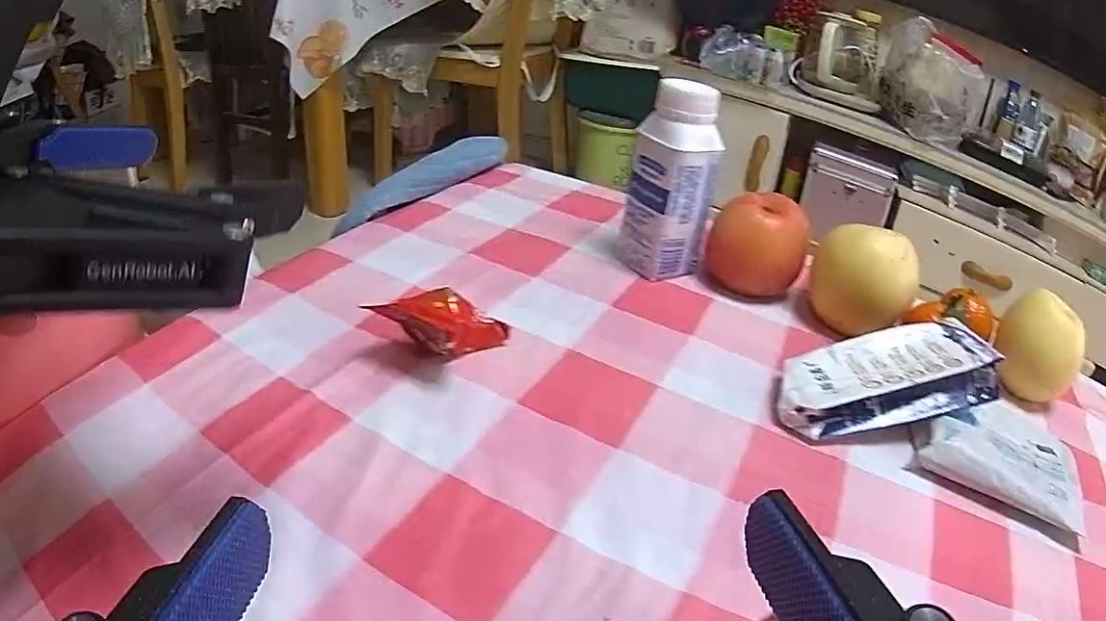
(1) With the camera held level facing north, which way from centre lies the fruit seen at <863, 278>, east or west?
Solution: East.
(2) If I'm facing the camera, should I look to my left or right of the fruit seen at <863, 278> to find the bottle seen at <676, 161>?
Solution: Right.
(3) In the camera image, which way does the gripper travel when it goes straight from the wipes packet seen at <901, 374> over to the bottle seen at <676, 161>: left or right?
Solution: Left.
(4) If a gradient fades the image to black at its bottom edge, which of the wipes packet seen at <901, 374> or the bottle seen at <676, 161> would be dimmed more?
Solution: The wipes packet.
